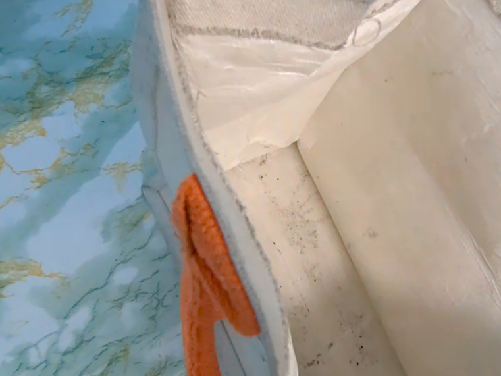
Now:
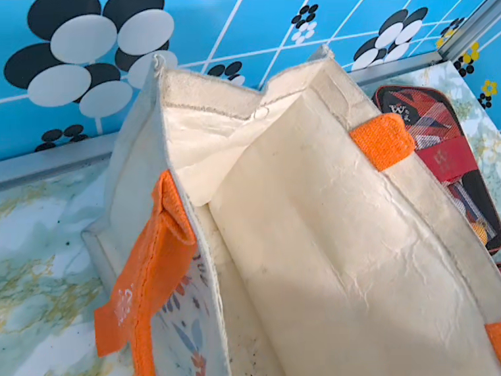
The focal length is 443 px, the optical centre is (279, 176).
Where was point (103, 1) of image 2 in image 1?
out of view
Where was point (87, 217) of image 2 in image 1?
hidden
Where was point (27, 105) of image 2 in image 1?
out of view
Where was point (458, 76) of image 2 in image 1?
out of view
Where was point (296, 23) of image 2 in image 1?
out of view
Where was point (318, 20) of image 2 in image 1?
out of view
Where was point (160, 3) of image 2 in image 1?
out of view
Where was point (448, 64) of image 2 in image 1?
out of view
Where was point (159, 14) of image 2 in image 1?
out of view
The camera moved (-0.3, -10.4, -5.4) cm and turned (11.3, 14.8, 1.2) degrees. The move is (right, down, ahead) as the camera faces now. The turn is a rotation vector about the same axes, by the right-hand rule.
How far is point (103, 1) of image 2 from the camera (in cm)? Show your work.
Same point in image 1: out of view, so can't triangulate
Depth by eye ≈ 34.7 cm
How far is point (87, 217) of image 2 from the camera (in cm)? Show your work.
Same point in image 1: hidden, so can't triangulate
Depth by eye ≈ 44.0 cm
